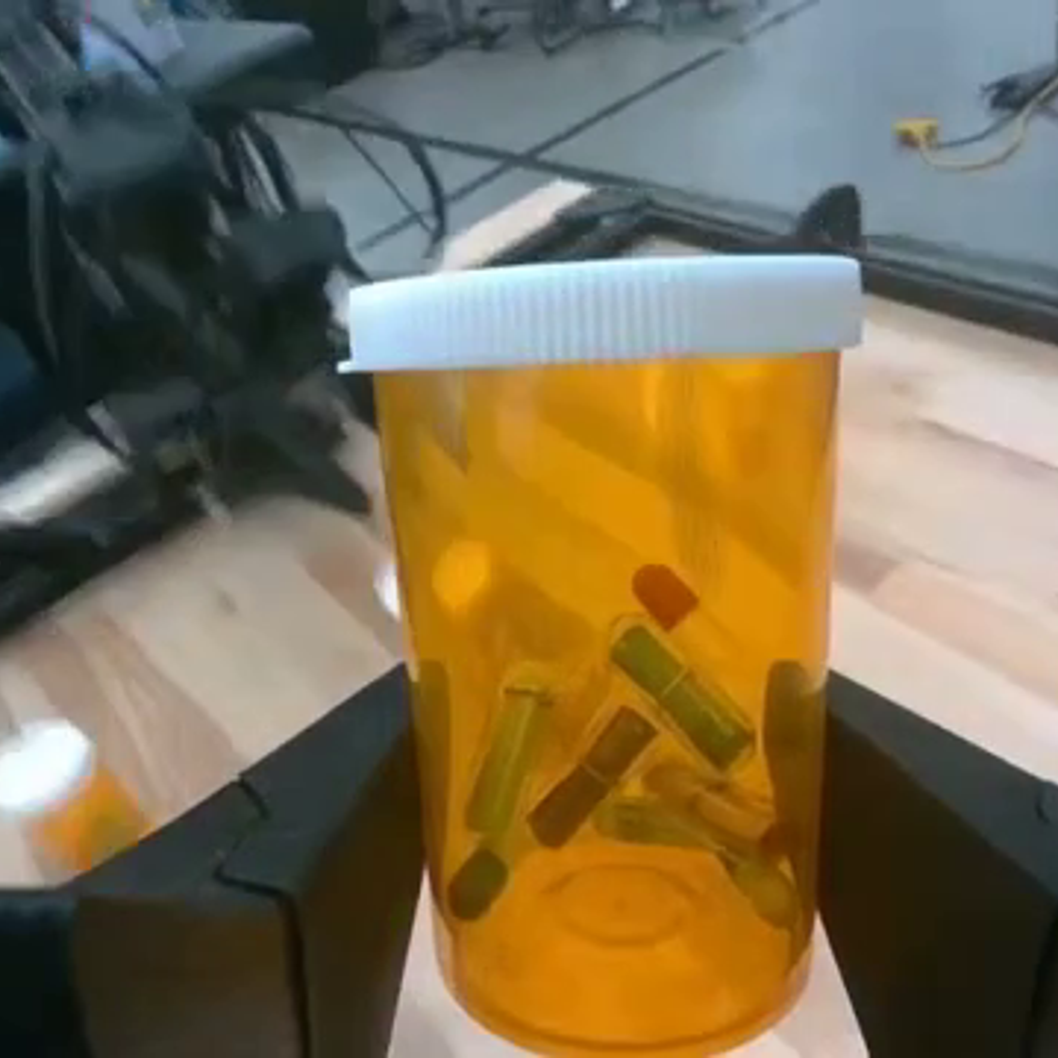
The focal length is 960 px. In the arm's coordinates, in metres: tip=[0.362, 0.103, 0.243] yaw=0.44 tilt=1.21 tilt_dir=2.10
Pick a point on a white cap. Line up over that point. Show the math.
White cap: at (642, 307)
Spot straight below the gripper: (611, 701)
Gap right in the image ~ 0.011 m
Gap up in the image ~ -0.004 m
Image right, in the arm's axes = (cos(yaw), sin(yaw)) = (cos(0.44), sin(0.44)) = (0.905, 0.426)
Image up, in the arm's axes = (-sin(yaw), cos(yaw)) = (-0.426, 0.905)
Move = gap right * image right + gap up * image up = 0.011 * (0.905, 0.426) + (-0.004) * (-0.426, 0.905) = (0.012, 0.001) m
New position = tip + move = (0.362, 0.103) + (0.012, 0.001) = (0.374, 0.104) m
Length of the move = sqrt(0.012**2 + 0.001**2) = 0.012 m
Already lined up (within 0.02 m)? 0.012 < 0.02, so yes
